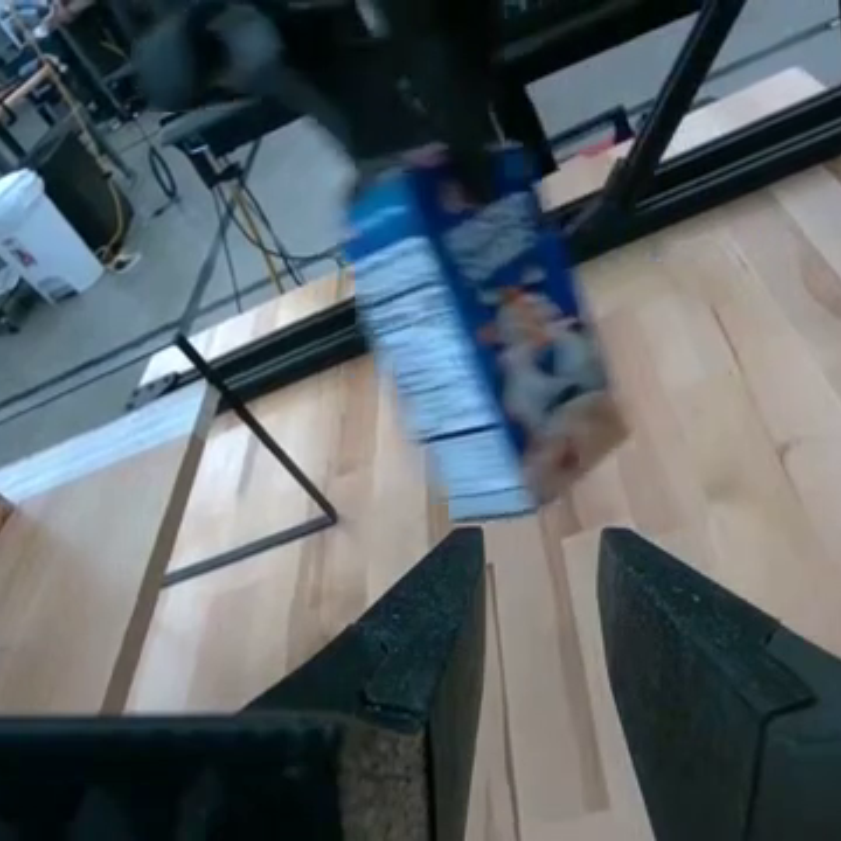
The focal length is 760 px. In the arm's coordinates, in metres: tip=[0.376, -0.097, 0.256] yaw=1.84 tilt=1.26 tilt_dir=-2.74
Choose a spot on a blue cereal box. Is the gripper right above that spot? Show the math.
Blue cereal box: pixel (470, 307)
Going straight down, the gripper lands: below the picture
Offset right in the picture: about -0.026 m
Offset up in the picture: about 0.145 m
Picture right, in the arm's axes = (cos(yaw), sin(yaw)) = (cos(1.84), sin(1.84)) = (-0.266, 0.964)
Picture up, in the arm's axes = (-sin(yaw), cos(yaw)) = (-0.964, -0.266)
Move = offset right * picture right + offset up * picture up = -0.026 * (-0.266, 0.964) + 0.145 * (-0.964, -0.266) = (-0.133, -0.064) m
Goal = tip + move = (0.376, -0.097) + (-0.133, -0.064) = (0.243, -0.161) m
Distance to move = sqrt((-0.133)^2 + (-0.064)^2) = 0.148 m
Lined up (within 0.02 m)? 0.148 >= 0.02, so no
